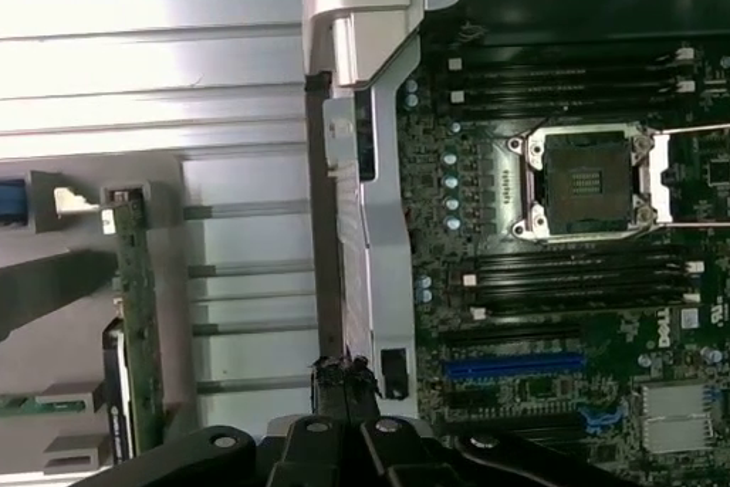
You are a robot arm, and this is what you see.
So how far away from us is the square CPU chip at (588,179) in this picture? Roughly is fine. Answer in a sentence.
The square CPU chip at (588,179) appears at a camera distance of 36 cm.
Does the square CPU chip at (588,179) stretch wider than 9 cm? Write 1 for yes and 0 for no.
0
